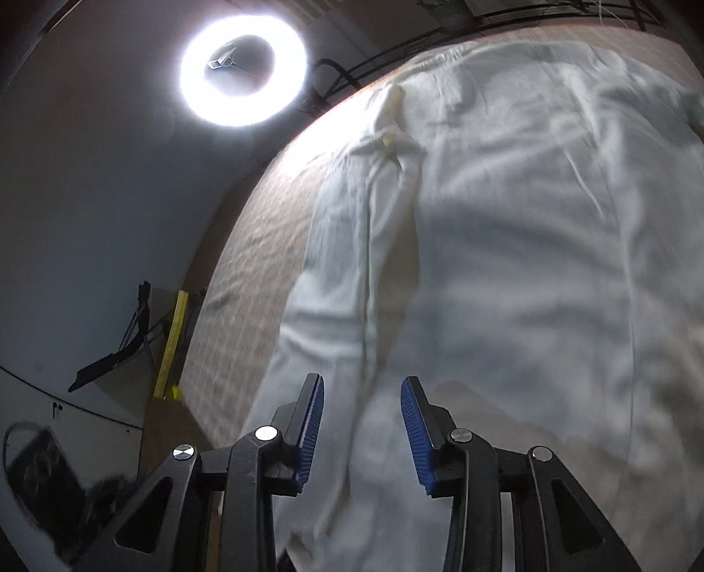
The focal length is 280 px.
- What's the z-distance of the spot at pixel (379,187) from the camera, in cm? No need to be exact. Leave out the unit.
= 19
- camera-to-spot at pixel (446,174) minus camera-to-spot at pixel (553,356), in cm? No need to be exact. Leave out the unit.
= 8
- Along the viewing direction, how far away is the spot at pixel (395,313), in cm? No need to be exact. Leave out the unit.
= 16
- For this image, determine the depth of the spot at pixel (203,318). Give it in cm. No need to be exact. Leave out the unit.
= 47
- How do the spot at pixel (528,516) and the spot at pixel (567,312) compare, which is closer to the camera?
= spot at pixel (528,516)
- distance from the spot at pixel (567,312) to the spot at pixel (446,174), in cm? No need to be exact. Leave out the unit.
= 12
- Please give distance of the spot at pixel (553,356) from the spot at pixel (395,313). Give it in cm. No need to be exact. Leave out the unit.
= 9
